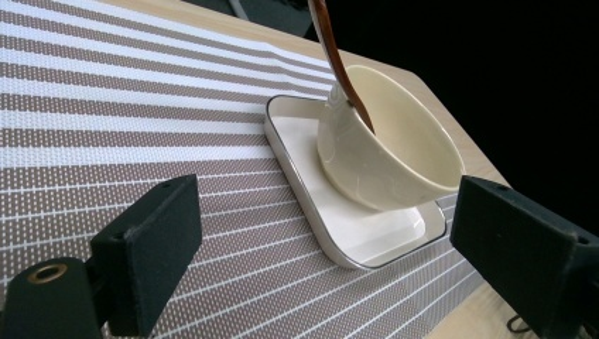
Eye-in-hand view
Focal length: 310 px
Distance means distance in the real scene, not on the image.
The estimated distance from pixel <459, 322> to pixel <235, 54> is 0.30 m.
In camera coordinates, pixel <434, 171> has a depth of 0.26 m.
Pixel <235, 54> is at a depth of 0.29 m.
Relative to the camera, pixel <352, 127> sits at a depth of 0.19 m.
The depth of pixel <459, 322> is 0.23 m.
In this image, the depth of pixel <198, 119> is roughly 0.21 m.
